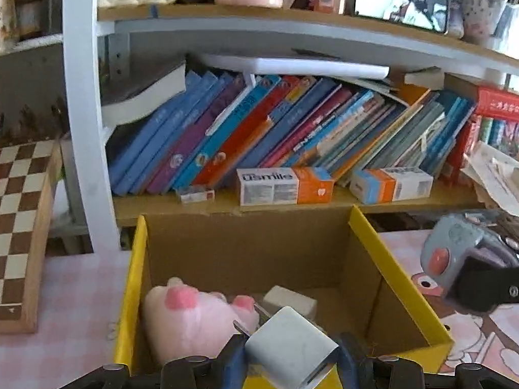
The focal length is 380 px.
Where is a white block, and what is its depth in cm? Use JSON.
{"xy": [287, 350], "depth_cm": 13.6}
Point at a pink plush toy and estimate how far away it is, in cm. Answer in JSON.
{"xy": [185, 320], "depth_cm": 25.2}
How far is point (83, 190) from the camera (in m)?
0.45
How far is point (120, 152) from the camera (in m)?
0.53
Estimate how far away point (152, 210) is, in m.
0.54
